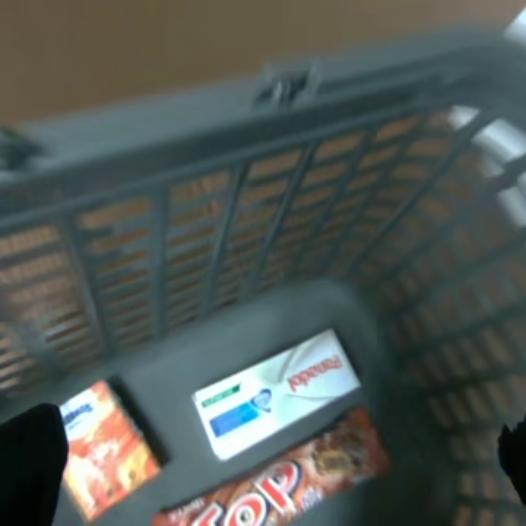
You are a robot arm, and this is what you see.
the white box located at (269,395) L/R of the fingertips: Left.
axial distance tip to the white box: 0.209 m.
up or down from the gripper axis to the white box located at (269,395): Down.
